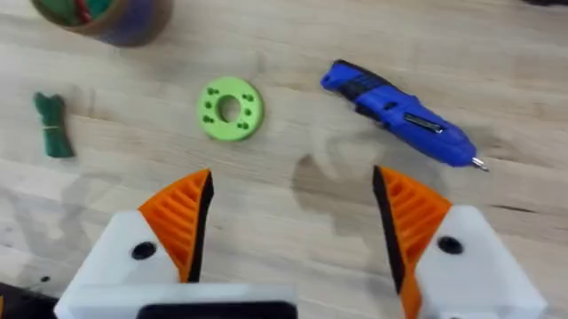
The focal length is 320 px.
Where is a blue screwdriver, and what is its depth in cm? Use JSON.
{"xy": [385, 105], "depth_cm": 39.5}
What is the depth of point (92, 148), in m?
0.50
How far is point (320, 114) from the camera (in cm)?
44.5
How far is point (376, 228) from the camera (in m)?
0.43
